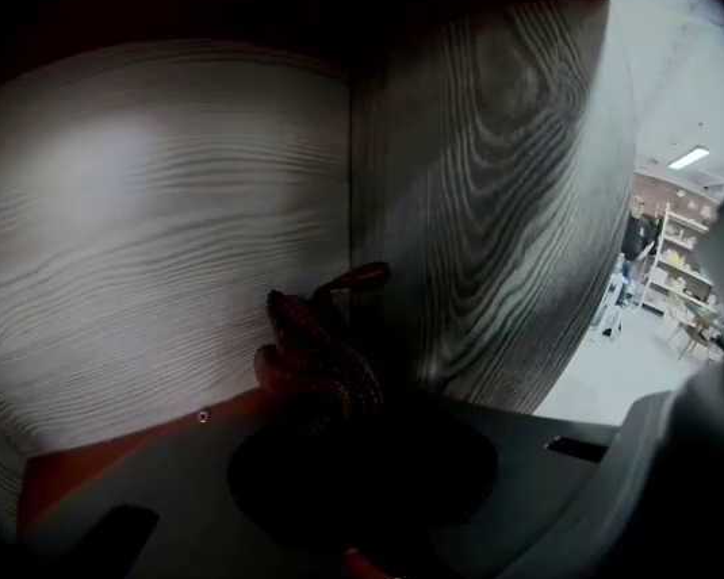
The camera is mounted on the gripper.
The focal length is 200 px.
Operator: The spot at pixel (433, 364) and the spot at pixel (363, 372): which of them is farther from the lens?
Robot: the spot at pixel (433, 364)
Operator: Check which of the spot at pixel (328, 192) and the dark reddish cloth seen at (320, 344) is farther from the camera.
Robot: the spot at pixel (328, 192)
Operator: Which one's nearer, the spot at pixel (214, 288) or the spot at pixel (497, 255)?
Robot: the spot at pixel (497, 255)
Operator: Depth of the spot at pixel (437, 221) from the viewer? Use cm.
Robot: 8.6 cm
